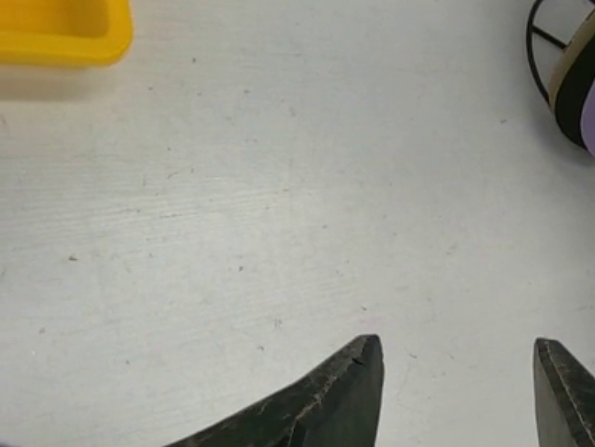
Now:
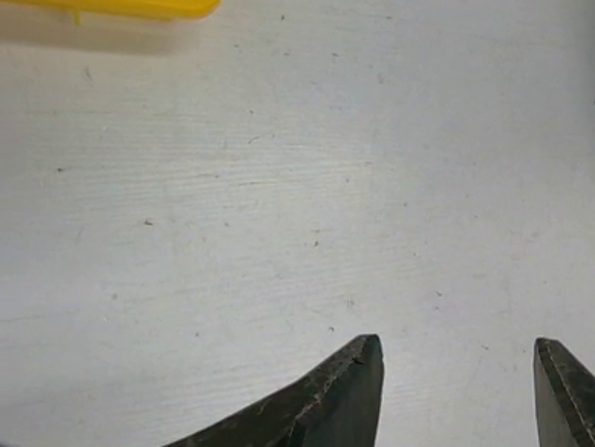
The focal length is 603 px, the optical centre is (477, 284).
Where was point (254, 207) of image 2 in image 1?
[177, 237]
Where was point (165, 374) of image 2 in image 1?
[98, 401]
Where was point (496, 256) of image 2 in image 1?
[417, 269]
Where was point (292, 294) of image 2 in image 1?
[220, 317]
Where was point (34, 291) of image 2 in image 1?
out of view
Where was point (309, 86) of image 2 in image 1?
[224, 122]
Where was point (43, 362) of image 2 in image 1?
out of view
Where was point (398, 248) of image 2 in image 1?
[321, 268]
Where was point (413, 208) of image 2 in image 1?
[333, 230]
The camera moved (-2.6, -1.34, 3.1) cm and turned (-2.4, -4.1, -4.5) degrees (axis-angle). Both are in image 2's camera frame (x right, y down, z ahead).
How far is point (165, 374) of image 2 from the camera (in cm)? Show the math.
Same point in image 1: (98, 401)
Lens distortion: too large to triangulate
Depth ≈ 33.8 cm
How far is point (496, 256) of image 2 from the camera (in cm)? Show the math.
Same point in image 1: (417, 269)
Lens distortion: small
Corrected for the turn = (417, 269) rotated by (2.4, 4.1, 4.5) degrees = (463, 241)
Shift in x = 463 - 496 = -33 px
Pixels from centre = 463 - 477 = -14 px
Depth = (focal length · move right - pixels from centre · move ahead) / shift = (603 · (-2.6) - (-14) · 3.1) / (-33) = (-1567.8 - (-43.4)) / (-33) = -1524.4 / (-33) = 46.2 cm
